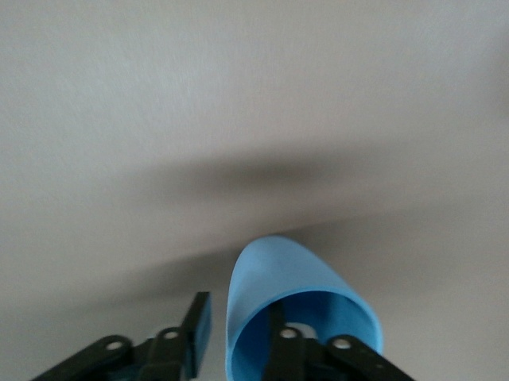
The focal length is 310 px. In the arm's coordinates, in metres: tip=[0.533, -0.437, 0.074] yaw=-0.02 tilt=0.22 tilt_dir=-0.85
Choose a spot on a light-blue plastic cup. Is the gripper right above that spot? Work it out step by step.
Light-blue plastic cup: pixel (276, 269)
Spot straight below the gripper: (237, 310)
Error right in the picture ≈ 0.026 m
Error up in the picture ≈ 0.011 m
Picture right, in the arm's axes = (cos(yaw), sin(yaw)) = (cos(-0.02), sin(-0.02)) = (1.000, -0.020)
Picture up, in the arm's axes = (-sin(yaw), cos(yaw)) = (0.020, 1.000)
Move = error right × picture right + error up × picture up = 0.026 × (1.000, -0.020) + 0.011 × (0.020, 1.000) = (0.026, 0.010) m
New position = tip + move = (0.533, -0.437) + (0.026, 0.010) = (0.559, -0.427) m
Length of the move = √(0.026² + 0.010²) = 0.028 m
Lined up (within 0.02 m)? 0.028 ≥ 0.02, so no
